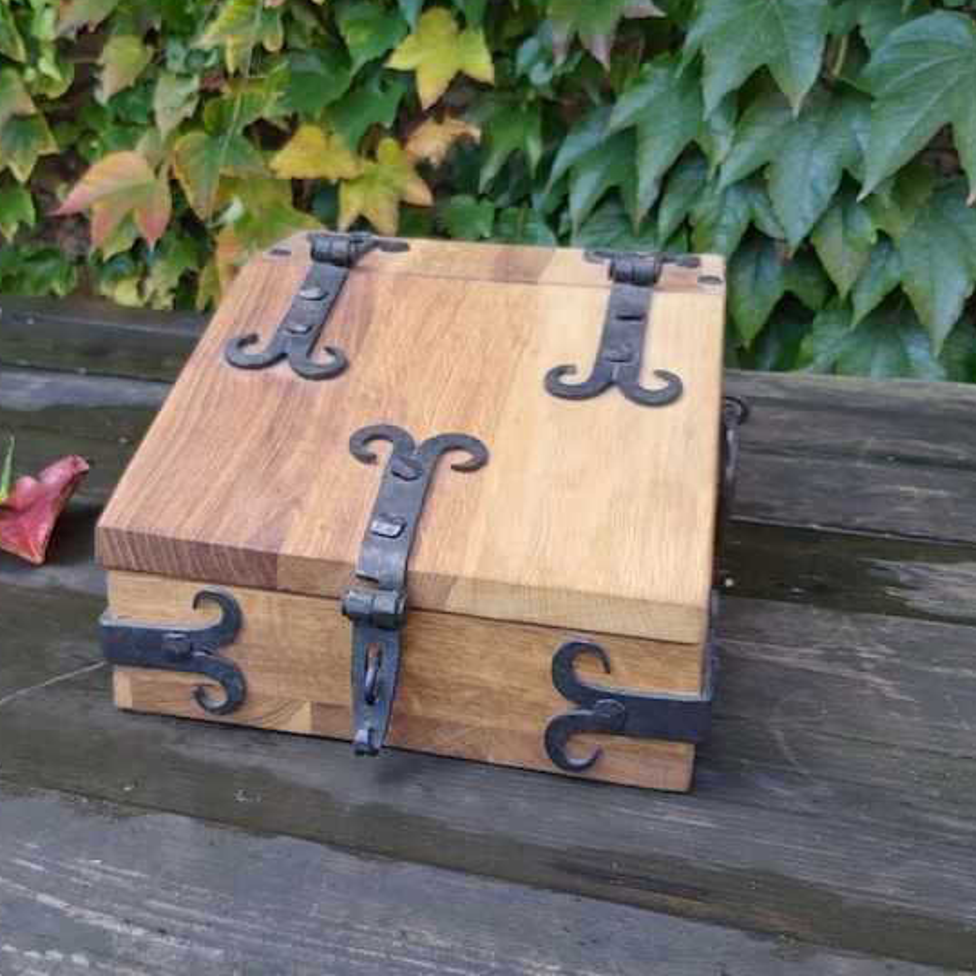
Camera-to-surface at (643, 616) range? 0.612 metres
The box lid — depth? 0.707 metres
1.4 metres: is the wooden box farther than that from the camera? No
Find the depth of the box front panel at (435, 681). 0.644 metres
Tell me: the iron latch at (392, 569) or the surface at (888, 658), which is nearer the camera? The iron latch at (392, 569)
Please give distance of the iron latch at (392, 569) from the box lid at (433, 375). 0.114 metres
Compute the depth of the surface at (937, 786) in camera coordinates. 0.645 metres
